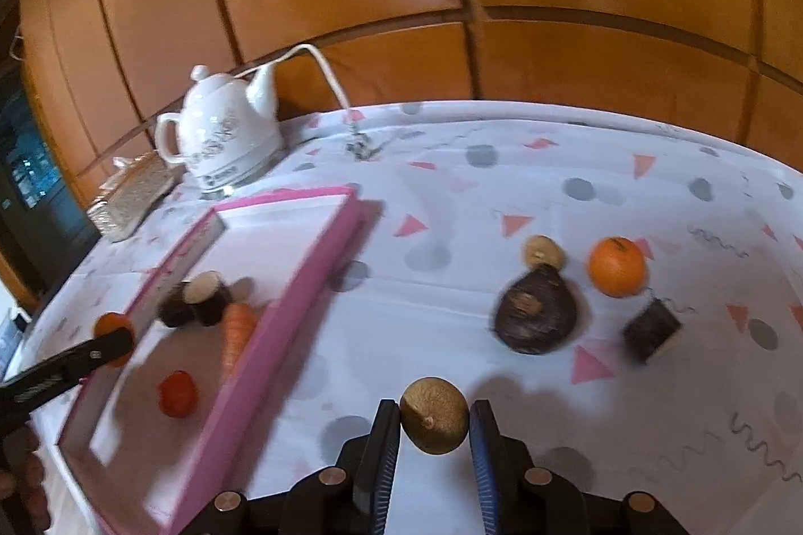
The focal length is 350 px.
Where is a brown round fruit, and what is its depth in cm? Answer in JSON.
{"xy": [434, 414], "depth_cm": 11.8}
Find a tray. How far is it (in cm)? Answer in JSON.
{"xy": [283, 329], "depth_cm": 19.9}
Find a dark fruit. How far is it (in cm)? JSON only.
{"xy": [534, 312], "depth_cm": 17.5}
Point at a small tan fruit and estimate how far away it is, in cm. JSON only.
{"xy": [545, 251], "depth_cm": 21.3}
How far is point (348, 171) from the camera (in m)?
0.334
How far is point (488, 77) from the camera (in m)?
0.378
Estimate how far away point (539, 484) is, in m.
0.074
